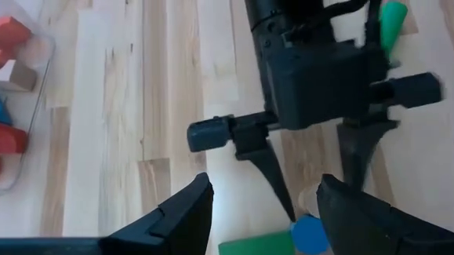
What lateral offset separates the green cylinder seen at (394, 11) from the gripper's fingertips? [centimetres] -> Maybe 15.9 cm to the right.
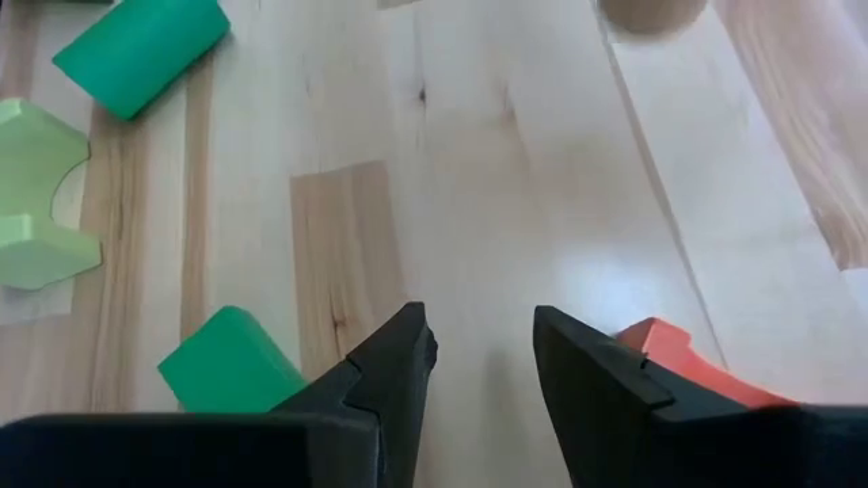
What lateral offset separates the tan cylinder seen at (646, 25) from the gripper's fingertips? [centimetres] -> Maybe 7.0 cm to the right.
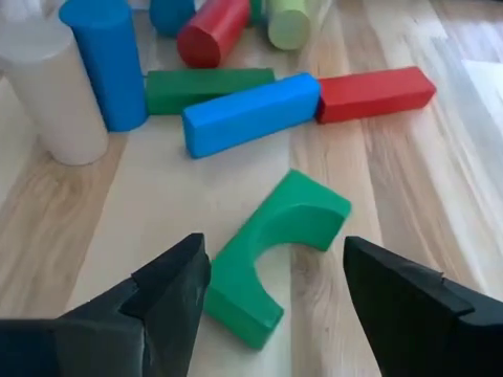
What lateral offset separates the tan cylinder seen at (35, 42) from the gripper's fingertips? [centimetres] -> Maybe 9.3 cm to the left.
